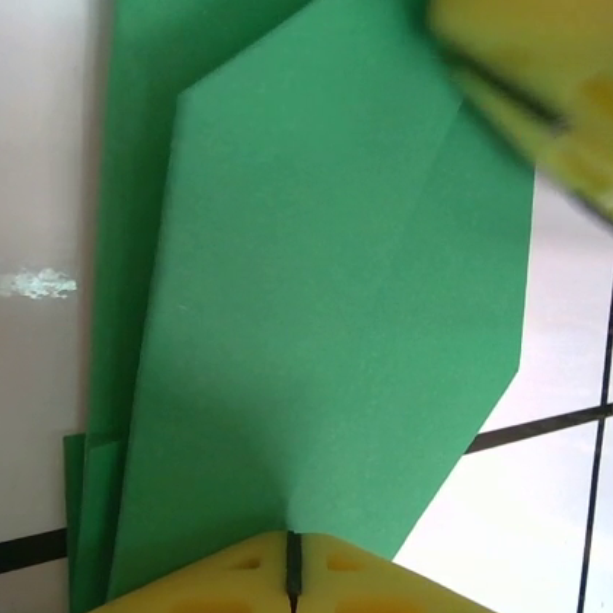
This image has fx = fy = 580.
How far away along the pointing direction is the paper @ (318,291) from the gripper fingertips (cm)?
Approx. 1.1 centimeters.
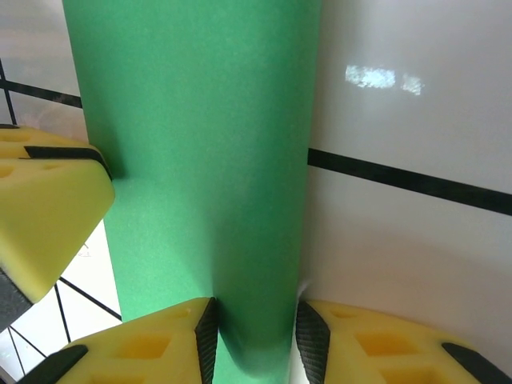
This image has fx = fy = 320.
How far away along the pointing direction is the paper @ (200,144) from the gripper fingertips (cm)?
Approx. 1.0 centimeters.
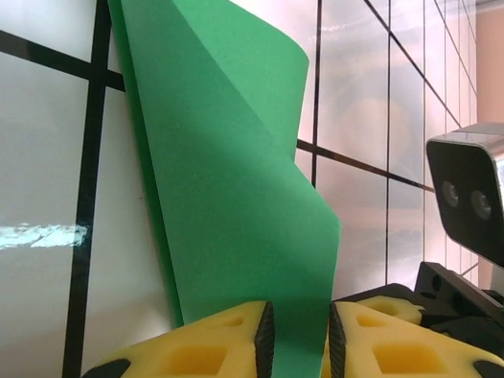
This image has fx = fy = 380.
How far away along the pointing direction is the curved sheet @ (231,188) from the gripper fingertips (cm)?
Approx. 0.5 centimeters.
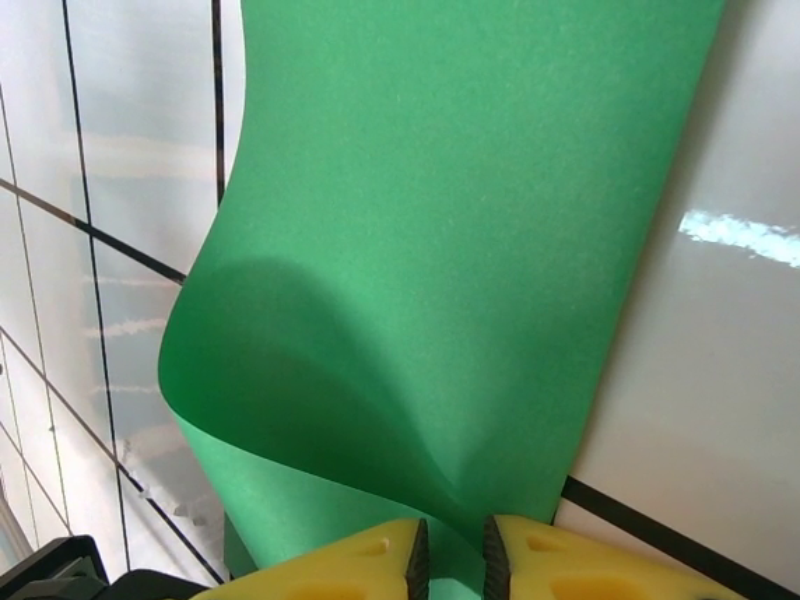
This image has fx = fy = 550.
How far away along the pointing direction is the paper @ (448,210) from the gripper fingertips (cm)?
Approx. 1.3 centimeters.
